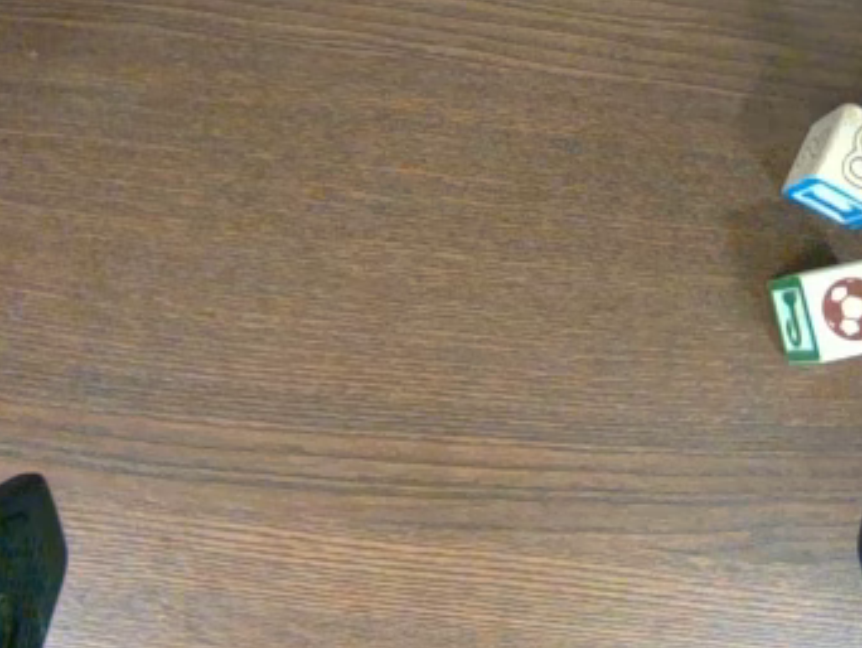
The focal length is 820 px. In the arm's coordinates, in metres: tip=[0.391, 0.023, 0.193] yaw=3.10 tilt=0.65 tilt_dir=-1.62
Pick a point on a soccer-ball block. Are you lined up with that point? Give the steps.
Soccer-ball block: pixel (838, 311)
Where the gripper would land if lowered vertically: (459, 428)
Gap right in the image ≈ 0.124 m
Gap up in the image ≈ 0.040 m
Image right, in the arm's axes = (cos(yaw), sin(yaw)) = (cos(3.10), sin(3.10)) = (-0.999, 0.042)
Image up, in the arm's axes = (-sin(yaw), cos(yaw)) = (-0.042, -0.999)
Move = gap right * image right + gap up * image up = 0.124 * (-0.999, 0.042) + 0.040 * (-0.042, -0.999) = (-0.126, -0.035) m
Target = tip + move = (0.391, 0.023) + (-0.126, -0.035) = (0.265, -0.012) m
Distance to move = sqrt((-0.126)^2 + (-0.035)^2) = 0.131 m
Lined up (within 0.02 m)? 0.131 >= 0.02, so no
